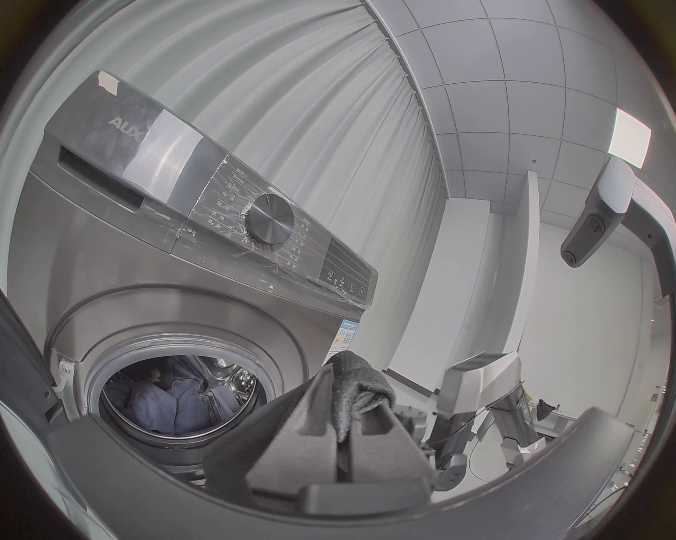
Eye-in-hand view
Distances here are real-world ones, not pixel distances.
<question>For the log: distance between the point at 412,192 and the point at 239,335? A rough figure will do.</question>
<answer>185 cm</answer>
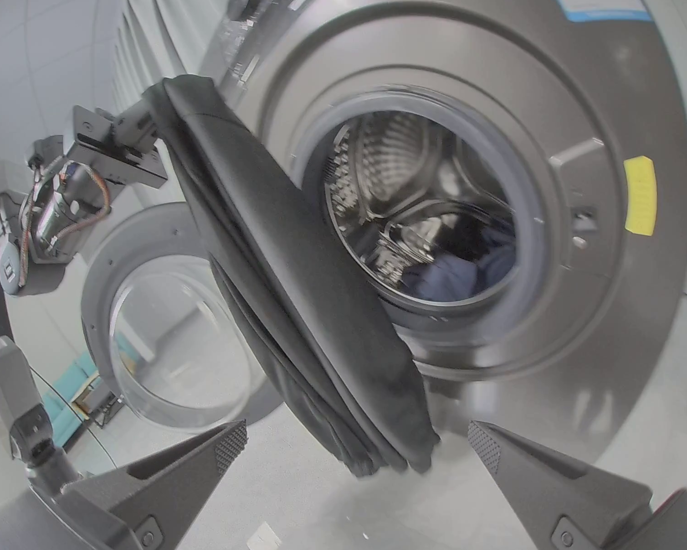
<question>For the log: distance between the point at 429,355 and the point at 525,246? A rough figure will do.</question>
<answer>23 cm</answer>
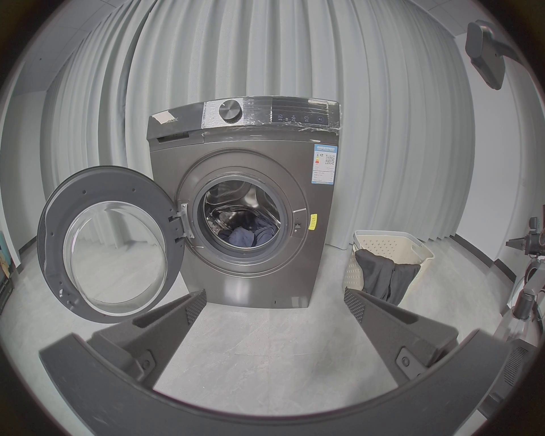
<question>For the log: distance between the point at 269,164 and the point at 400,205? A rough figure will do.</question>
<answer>125 cm</answer>
